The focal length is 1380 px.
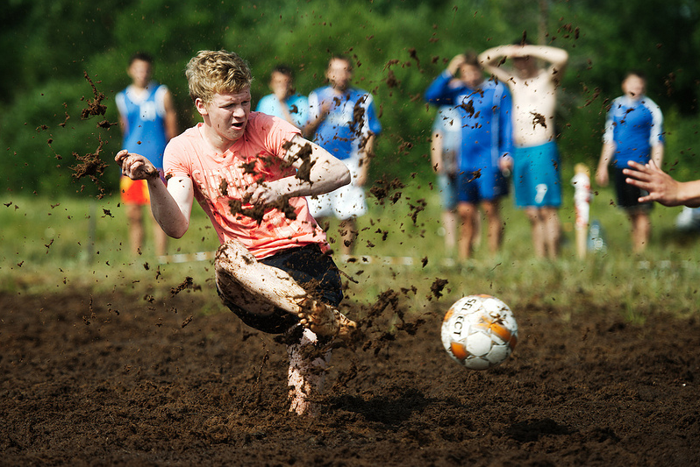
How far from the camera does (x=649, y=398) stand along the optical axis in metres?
8.66

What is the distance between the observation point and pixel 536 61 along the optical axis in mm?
15851

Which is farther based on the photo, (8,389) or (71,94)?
(71,94)

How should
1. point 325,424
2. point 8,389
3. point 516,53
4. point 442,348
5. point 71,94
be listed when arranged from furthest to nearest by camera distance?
1. point 71,94
2. point 516,53
3. point 442,348
4. point 8,389
5. point 325,424

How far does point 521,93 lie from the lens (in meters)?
15.7

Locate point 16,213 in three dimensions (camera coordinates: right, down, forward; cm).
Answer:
(-698, -42, 2880)

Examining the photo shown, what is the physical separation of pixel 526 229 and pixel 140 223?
9138 mm

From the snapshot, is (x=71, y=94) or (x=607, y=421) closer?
(x=607, y=421)

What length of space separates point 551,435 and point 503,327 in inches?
39.0

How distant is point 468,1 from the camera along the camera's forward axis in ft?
182

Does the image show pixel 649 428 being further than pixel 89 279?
No

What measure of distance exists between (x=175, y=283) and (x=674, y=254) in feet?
19.6

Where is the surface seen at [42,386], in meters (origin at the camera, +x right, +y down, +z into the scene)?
(-2.11, 1.05, 9.45)

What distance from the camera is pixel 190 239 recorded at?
22.0m

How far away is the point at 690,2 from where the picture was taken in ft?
134

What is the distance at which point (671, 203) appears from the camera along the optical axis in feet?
25.3

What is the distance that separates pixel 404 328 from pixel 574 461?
57.5 inches

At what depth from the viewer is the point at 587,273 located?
14.6 meters

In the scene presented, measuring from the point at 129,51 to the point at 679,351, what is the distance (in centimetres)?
4198

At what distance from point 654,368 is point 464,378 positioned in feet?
4.59

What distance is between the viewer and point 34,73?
204 feet

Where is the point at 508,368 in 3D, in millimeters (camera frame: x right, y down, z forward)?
(1146, 977, 9969)

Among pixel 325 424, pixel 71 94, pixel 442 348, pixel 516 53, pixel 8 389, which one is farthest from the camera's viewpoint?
pixel 71 94
